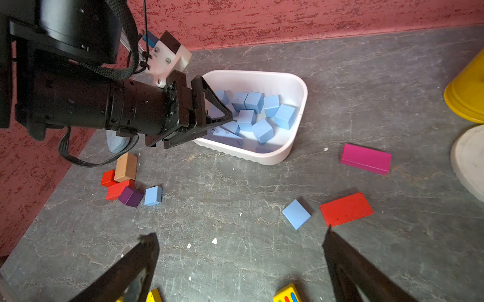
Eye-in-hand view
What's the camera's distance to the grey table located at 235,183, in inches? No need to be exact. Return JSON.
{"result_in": 13}
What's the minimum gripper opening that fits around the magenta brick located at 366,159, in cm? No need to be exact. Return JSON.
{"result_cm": 3}
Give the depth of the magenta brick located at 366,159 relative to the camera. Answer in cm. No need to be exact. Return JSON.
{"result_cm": 26}
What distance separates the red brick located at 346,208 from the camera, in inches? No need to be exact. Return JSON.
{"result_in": 9}
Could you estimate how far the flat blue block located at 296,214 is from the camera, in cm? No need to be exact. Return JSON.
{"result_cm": 25}
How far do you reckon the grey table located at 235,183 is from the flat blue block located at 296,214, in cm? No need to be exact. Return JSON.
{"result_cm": 12}
